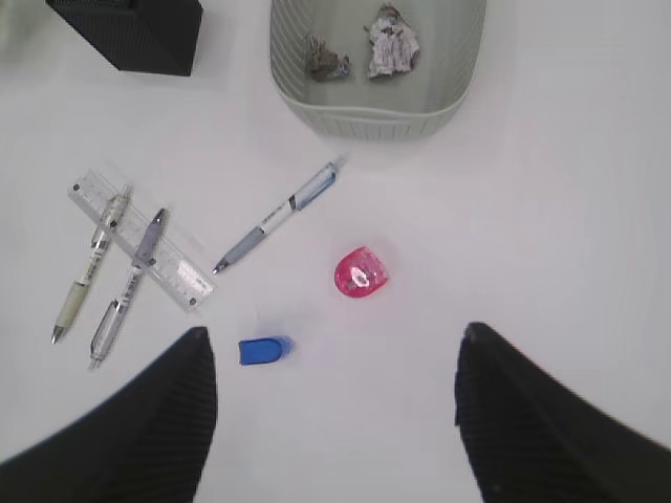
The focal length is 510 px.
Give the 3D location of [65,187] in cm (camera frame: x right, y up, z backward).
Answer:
(-24.8, 4.1, -47.3)

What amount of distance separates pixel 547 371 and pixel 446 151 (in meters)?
0.198

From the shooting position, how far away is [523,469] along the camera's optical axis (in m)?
0.084

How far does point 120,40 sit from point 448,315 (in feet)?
1.158

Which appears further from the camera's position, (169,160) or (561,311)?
(169,160)

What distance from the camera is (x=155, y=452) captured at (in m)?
0.084

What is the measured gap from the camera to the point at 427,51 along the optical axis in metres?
0.461

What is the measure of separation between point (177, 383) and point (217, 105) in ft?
1.361

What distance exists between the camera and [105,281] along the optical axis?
0.453 meters

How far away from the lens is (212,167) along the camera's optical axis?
1.521ft

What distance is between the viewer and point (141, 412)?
0.267ft

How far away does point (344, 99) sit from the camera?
1.511 feet

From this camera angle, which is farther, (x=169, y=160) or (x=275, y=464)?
(x=169, y=160)

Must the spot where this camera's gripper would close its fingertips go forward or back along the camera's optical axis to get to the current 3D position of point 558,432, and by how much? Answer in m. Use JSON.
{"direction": "back", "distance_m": 0.046}

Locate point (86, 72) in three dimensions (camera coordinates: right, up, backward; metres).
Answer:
(-0.237, 0.151, -0.491)

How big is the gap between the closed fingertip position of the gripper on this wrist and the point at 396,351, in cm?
31.4

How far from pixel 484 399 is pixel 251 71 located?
1.416ft

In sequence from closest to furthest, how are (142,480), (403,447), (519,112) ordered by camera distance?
(142,480) < (403,447) < (519,112)

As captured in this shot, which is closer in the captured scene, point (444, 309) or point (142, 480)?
point (142, 480)

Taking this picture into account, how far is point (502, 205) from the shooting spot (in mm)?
434

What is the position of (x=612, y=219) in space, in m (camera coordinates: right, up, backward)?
(0.225, 0.010, -0.424)

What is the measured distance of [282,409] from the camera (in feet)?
1.388

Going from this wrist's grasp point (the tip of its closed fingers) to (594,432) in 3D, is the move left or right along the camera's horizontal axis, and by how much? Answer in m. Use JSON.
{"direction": "right", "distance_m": 0.038}

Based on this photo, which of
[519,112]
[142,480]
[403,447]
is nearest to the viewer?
[142,480]

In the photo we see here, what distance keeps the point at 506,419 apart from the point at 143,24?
0.400 m

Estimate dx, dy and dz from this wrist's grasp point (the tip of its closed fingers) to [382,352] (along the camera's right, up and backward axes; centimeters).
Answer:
(3.8, -7.4, -30.2)

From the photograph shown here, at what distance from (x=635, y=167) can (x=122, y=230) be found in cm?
44.1
